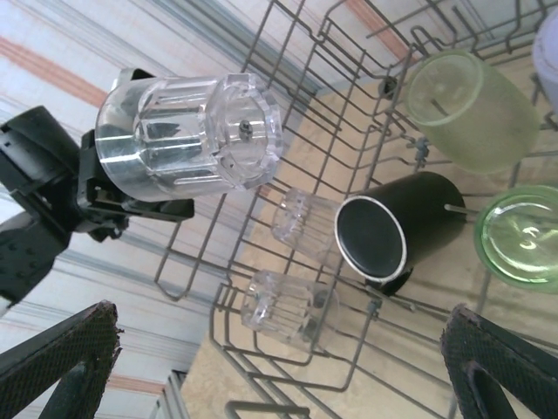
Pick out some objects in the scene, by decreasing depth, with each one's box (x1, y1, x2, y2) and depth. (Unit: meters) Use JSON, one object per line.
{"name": "metal dish rack", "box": [194, 0, 558, 419], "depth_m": 0.455}
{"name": "black cup", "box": [335, 172, 466, 283], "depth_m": 0.287}
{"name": "green glass", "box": [474, 185, 558, 293], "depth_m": 0.206}

